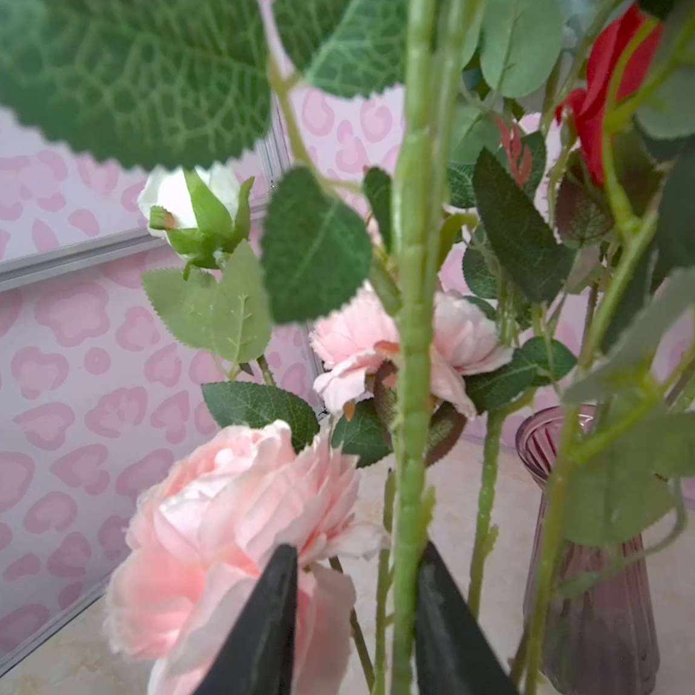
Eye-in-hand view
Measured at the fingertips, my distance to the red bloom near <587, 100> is 14.7 cm.
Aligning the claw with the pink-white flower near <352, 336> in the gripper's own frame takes 0.2 cm to the right and 2.2 cm up.
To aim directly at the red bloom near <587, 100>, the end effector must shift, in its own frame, up.
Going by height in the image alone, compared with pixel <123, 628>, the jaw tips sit higher.
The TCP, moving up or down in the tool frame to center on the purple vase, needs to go 25.5 cm down.
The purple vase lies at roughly 30.9 cm from the camera.
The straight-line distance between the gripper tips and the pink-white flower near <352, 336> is 6.9 cm.
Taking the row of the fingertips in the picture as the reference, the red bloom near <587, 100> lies above it.
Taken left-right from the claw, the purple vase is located 19.1 cm to the right.
